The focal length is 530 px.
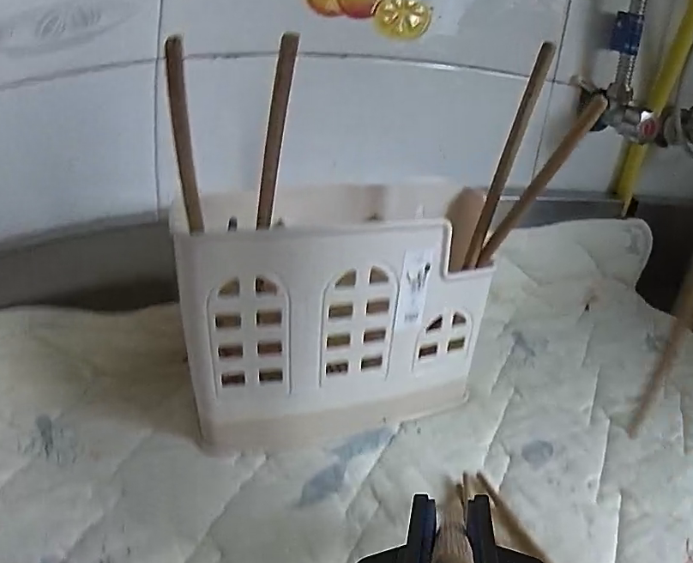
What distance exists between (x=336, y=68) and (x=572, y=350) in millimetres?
309

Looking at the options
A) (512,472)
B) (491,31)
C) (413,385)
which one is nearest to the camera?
(512,472)

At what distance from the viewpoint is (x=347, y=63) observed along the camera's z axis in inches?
14.73

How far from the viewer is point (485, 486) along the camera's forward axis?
291 millimetres

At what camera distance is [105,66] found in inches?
12.33

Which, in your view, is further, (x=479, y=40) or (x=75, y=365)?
(x=479, y=40)

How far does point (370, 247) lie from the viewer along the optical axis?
27.9 centimetres

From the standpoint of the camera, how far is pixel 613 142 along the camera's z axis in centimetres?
48.9

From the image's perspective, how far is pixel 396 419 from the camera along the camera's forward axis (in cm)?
34.4

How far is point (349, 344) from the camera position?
306 mm

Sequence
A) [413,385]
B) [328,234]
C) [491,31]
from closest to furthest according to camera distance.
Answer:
[328,234], [413,385], [491,31]

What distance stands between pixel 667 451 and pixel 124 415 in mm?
390

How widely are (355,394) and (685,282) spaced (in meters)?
0.52

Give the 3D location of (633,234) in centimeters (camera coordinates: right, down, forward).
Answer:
(30.1, -6.0, 50.6)

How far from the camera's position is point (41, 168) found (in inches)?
12.82

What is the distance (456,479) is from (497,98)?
0.32m

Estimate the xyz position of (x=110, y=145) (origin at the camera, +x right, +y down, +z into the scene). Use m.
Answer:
(-0.169, -0.100, 0.340)

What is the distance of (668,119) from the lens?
48.1 centimetres

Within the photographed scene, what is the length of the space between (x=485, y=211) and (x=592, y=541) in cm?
20.6

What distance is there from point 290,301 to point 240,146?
0.508ft

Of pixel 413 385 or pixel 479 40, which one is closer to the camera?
pixel 413 385

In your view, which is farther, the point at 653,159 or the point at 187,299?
the point at 653,159

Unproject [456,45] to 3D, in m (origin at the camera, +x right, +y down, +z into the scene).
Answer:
(0.079, -0.194, 0.393)
